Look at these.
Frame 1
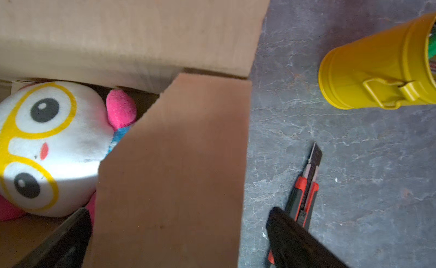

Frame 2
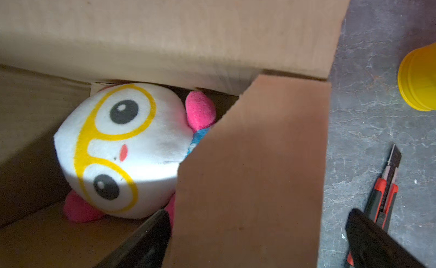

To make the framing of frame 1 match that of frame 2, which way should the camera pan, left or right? Left
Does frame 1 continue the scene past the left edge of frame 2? No
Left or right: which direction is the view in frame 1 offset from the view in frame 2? Right
